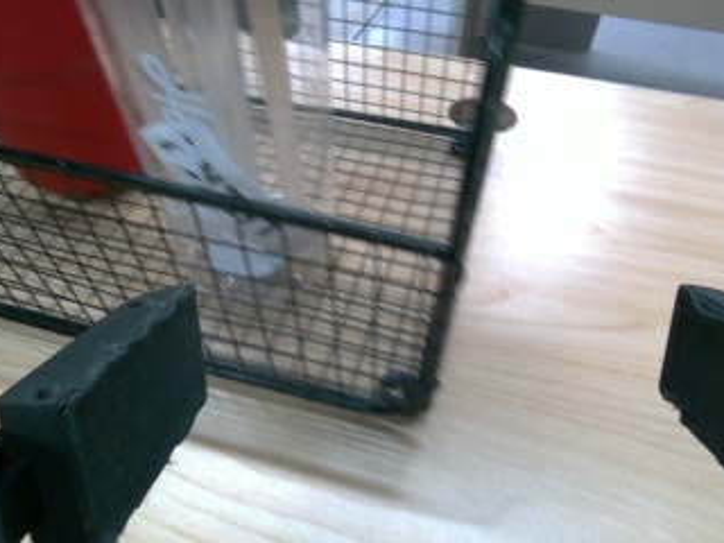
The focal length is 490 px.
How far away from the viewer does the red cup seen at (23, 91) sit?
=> 0.218 m
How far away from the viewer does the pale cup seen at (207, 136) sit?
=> 0.156 m
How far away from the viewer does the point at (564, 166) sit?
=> 0.306 m
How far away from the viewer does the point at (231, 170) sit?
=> 0.164 m
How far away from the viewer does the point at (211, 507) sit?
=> 0.176 m
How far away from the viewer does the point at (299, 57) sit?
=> 0.148 m
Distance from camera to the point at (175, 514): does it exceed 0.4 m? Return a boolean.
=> False
